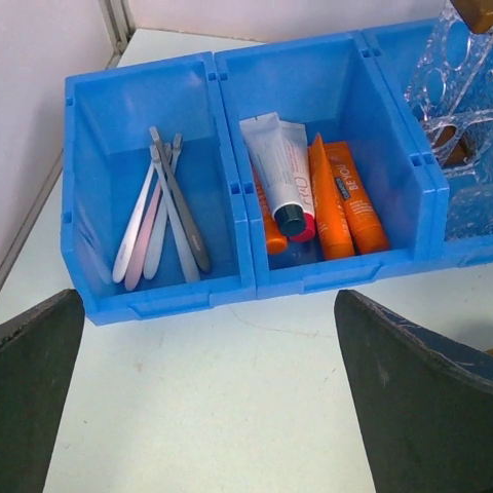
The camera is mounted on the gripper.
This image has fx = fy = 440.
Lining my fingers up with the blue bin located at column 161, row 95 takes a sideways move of 51mm to the left.
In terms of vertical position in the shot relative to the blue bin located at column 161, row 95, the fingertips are further down.
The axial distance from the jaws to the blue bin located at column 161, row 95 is 351mm.
